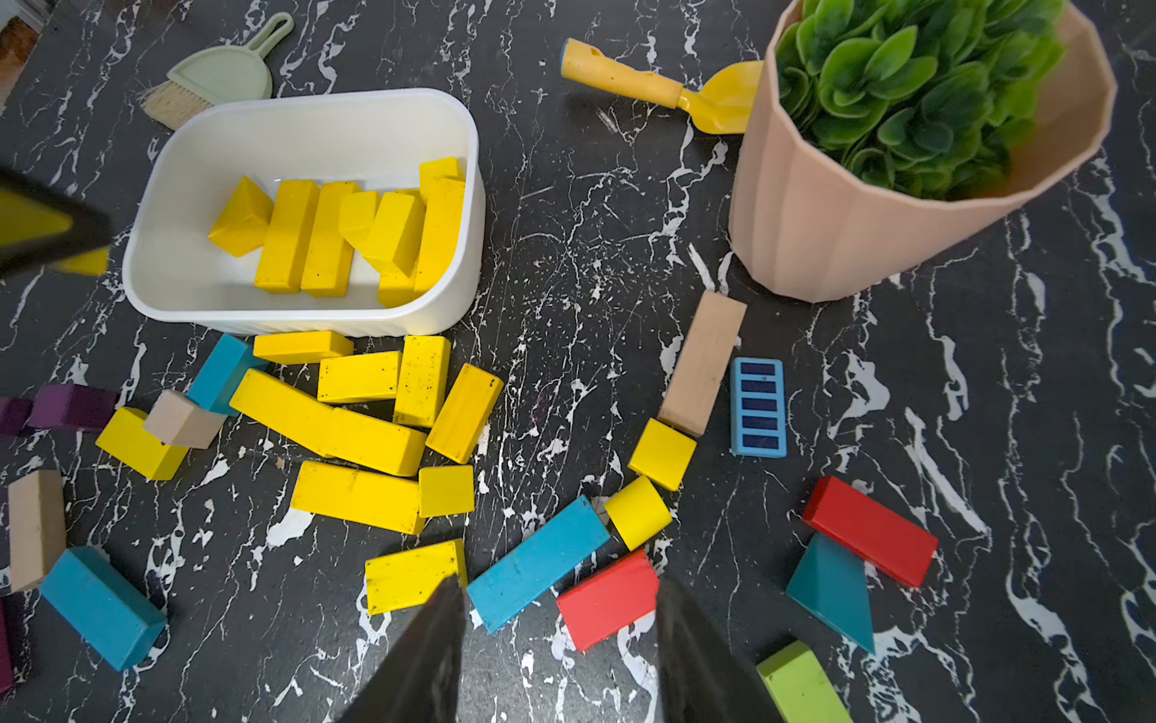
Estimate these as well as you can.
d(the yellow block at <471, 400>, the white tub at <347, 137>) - 9 inches
